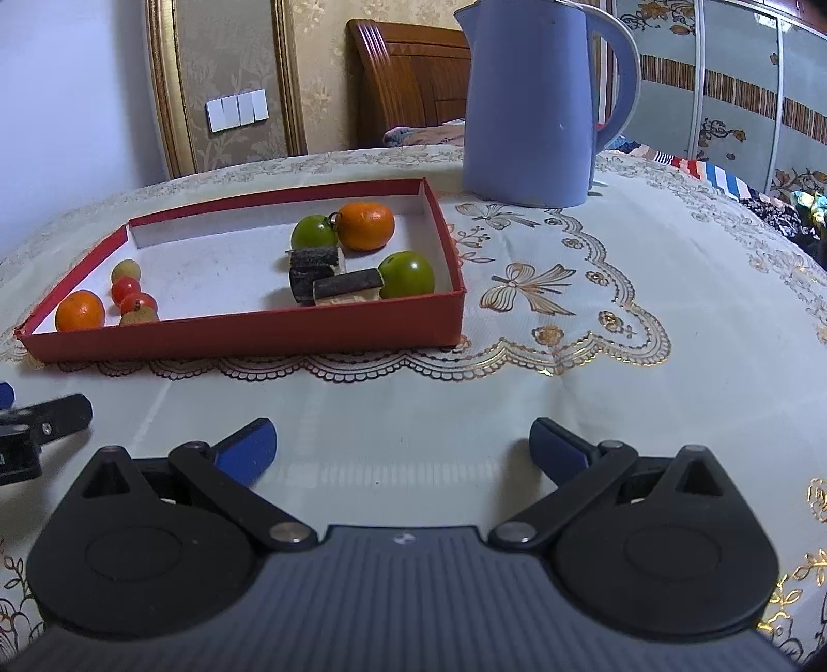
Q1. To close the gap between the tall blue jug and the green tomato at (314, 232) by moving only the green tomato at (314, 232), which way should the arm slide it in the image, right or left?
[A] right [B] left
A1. [A] right

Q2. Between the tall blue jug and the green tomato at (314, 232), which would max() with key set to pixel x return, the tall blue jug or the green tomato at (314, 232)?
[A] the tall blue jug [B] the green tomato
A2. [A] the tall blue jug

